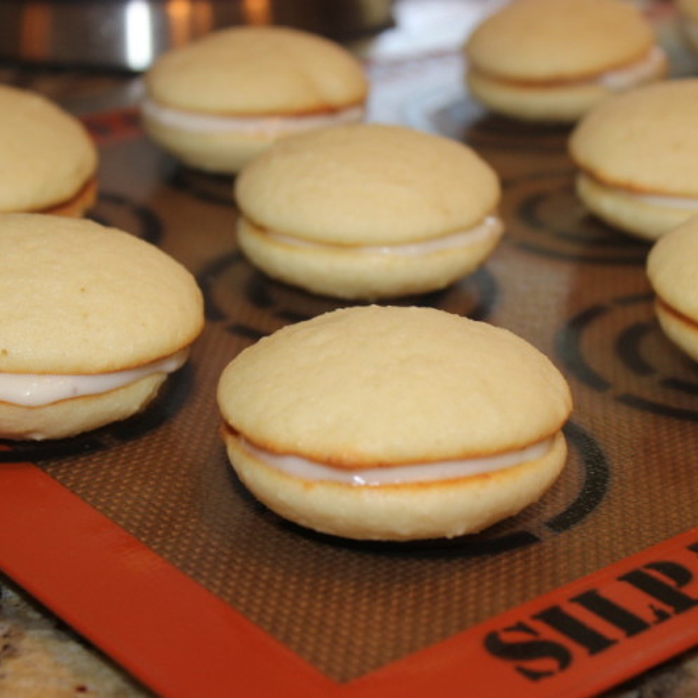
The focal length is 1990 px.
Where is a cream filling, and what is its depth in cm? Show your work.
Position in the image: (401, 469)
Opposite edges: (256, 458), (552, 447)
Size in pixels = √((552 - 256)² + (458 - 447)²) = 296 px
Real size ≈ 5.1 cm
Distance from the camera = focal length · real size / size in pixels = 1990 · 5.1 / 296 = 34.3 cm
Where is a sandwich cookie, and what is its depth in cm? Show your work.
Position in the image: (394, 423)
Opposite edges: (224, 418), (561, 426)
Size in pixels = √((561 - 224)² + (426 - 418)²) = 337 px
Real size ≈ 5.9 cm
Distance from the camera = focal length · real size / size in pixels = 1990 · 5.9 / 337 = 34.8 cm
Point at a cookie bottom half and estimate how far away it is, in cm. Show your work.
Position in the image: (399, 500)
Opposite edges: (257, 497), (539, 497)
Size in pixels = 539 - 257 = 282 px
Real size ≈ 4.9 cm
Distance from the camera = focal length · real size / size in pixels = 1990 · 4.9 / 282 = 34.6 cm
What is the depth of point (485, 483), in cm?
34.5
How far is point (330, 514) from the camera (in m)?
0.343
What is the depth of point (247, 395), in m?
0.357
